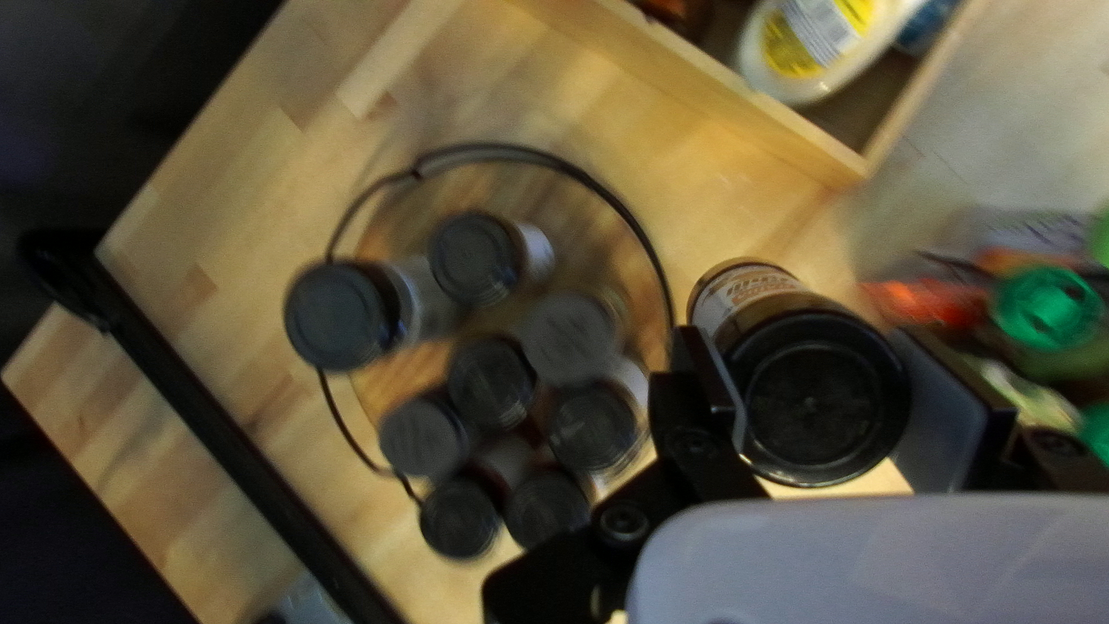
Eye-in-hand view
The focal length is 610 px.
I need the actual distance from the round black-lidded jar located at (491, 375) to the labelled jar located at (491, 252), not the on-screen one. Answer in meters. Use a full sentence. Taking depth into account, the round black-lidded jar located at (491, 375) and the labelled jar located at (491, 252) are 0.060 m apart.
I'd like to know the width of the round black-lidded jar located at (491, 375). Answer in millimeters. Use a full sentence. The real-world width of the round black-lidded jar located at (491, 375) is close to 43 mm.
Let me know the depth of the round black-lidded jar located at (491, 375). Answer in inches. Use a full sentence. The distance from the camera to the round black-lidded jar located at (491, 375) is 11.7 in.
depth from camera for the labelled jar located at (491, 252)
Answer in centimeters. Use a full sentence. Along the camera's viewing axis, the labelled jar located at (491, 252) is 29.2 cm out.
